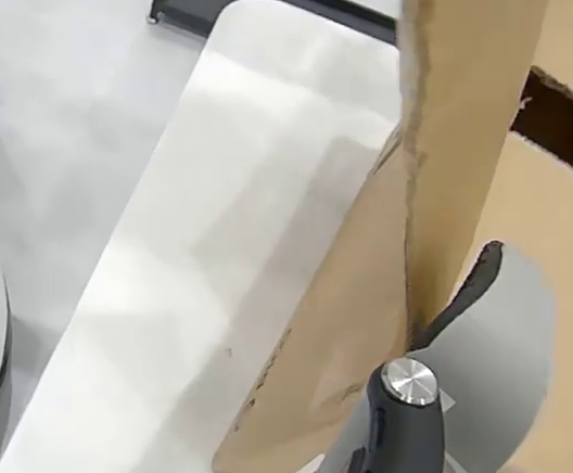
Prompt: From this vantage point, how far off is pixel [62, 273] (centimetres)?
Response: 100.3 cm from the camera.

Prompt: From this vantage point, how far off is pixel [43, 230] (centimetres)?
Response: 103.1 cm from the camera.

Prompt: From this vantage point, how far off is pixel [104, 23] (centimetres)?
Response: 137.4 cm from the camera.

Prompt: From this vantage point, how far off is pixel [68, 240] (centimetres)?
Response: 104.2 cm from the camera.

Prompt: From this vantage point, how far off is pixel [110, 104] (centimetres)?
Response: 125.2 cm from the camera.

